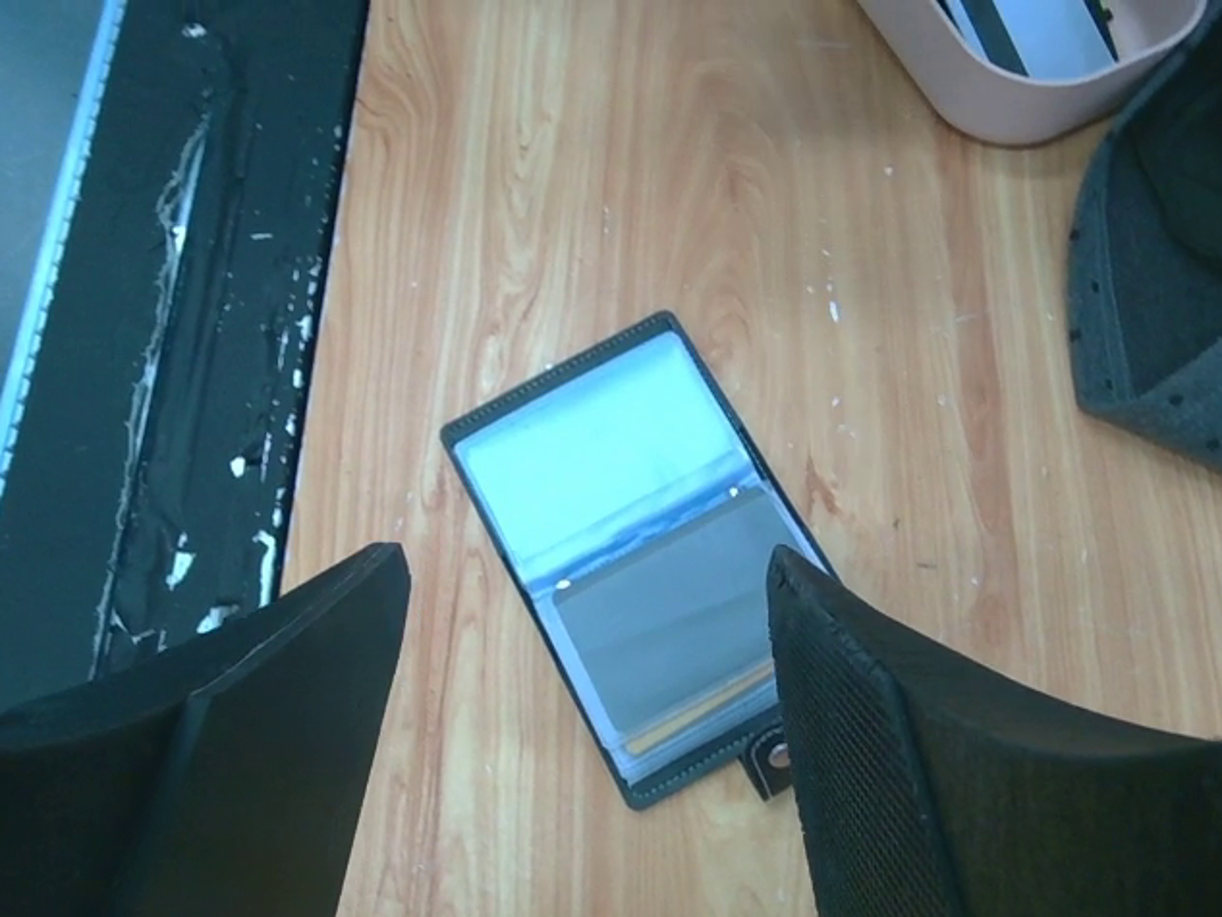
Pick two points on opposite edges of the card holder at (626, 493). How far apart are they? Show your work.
Physical size ≈ 17.3 cm
Opposite edges: (563, 363), (780, 788)
Size in pixels = √((780 - 563)² + (788 - 363)²) = 477 px
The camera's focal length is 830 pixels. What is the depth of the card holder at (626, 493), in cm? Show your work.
Distance from the camera = focal length · physical size / size in pixels = 830 · 17.3 / 477 = 30.1 cm
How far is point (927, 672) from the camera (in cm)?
8.8
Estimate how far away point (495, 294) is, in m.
0.344
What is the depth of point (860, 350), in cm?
32.5
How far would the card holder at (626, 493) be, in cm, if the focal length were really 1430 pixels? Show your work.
Distance from the camera = focal length · physical size / size in pixels = 1430 · 17.3 / 477 = 51.9 cm
